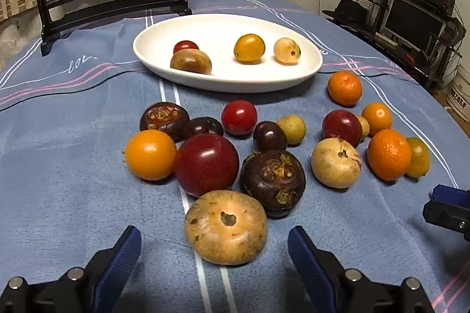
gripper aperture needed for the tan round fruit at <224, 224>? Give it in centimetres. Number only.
4.4
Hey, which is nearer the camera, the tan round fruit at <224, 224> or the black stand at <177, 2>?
tan round fruit
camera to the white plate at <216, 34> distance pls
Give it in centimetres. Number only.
33.8
